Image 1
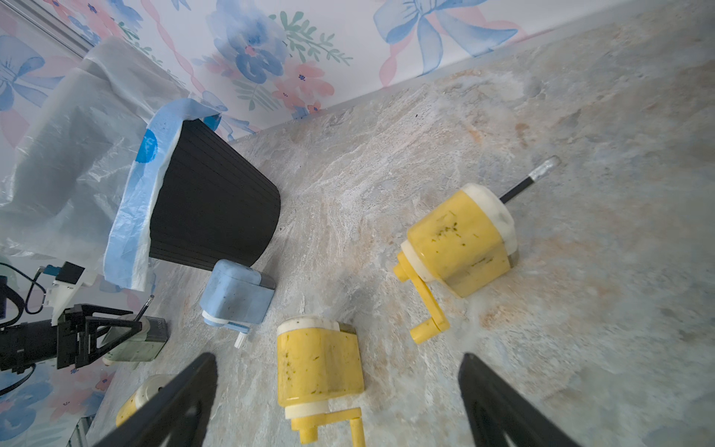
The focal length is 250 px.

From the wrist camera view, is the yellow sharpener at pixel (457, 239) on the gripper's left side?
nope
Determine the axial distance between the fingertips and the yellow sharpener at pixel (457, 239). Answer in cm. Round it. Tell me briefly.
8 centimetres along the approach axis.
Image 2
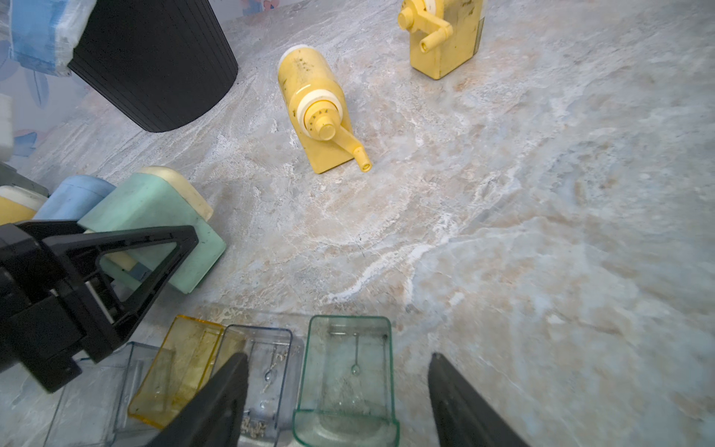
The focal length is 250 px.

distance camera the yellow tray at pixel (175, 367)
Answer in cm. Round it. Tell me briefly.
That's 19 centimetres.
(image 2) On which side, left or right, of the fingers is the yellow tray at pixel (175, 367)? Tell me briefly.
Left, judging by the image.
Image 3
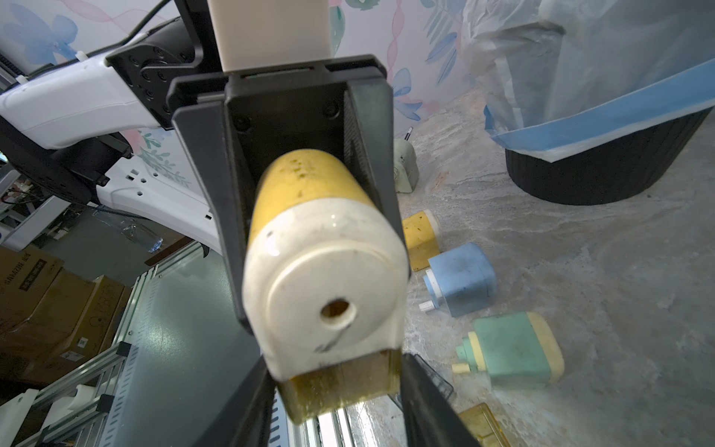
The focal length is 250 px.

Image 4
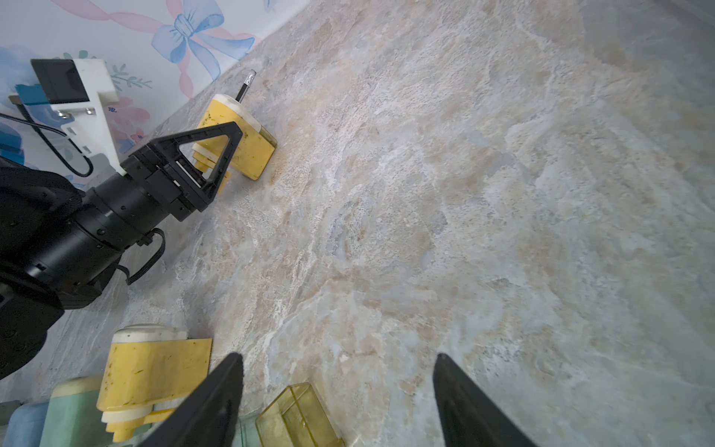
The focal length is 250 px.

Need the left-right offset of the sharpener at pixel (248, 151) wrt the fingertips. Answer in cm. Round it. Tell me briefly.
Roughly 12 centimetres to the left for the sharpener at pixel (248, 151).
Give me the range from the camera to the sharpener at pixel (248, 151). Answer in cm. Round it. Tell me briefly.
31 centimetres.
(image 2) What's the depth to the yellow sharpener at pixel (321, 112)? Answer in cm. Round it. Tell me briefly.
18 centimetres from the camera.
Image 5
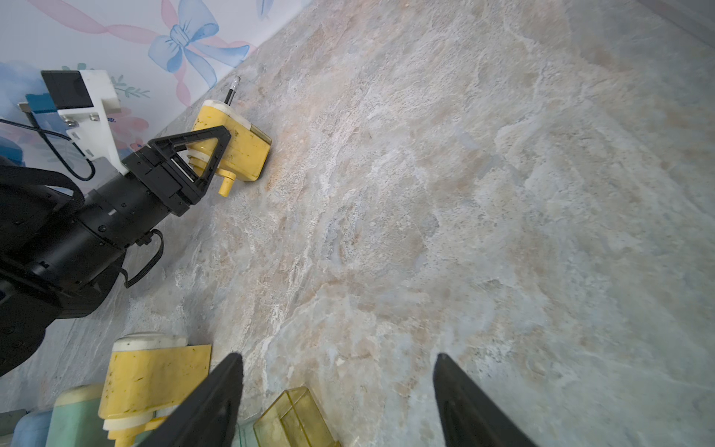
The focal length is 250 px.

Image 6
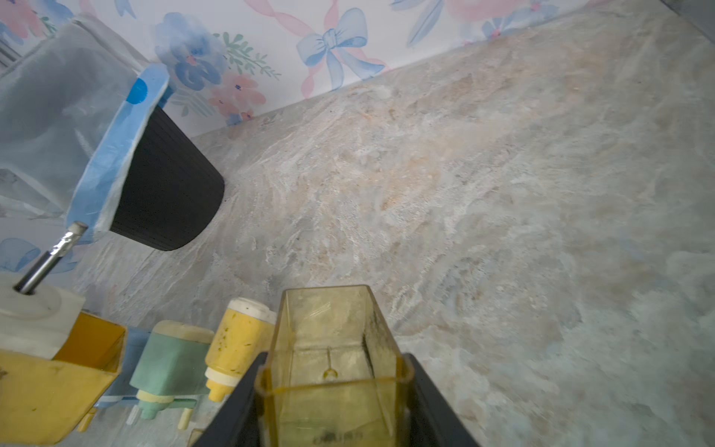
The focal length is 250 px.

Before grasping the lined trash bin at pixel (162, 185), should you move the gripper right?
nope
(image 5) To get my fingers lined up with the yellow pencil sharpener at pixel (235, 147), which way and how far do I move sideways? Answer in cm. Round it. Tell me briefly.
Roughly 13 centimetres to the left.
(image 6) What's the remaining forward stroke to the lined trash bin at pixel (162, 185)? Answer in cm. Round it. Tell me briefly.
Approx. 30 centimetres.
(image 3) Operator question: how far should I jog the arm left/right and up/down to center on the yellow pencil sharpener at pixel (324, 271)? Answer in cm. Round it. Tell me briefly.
Shift 0 centimetres to the left and 5 centimetres up.
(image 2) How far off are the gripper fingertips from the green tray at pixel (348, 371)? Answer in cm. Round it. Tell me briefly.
It measures 8 centimetres.
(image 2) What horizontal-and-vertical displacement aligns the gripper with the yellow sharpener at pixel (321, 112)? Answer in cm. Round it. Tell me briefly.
It needs 2 centimetres to the left and 7 centimetres up.
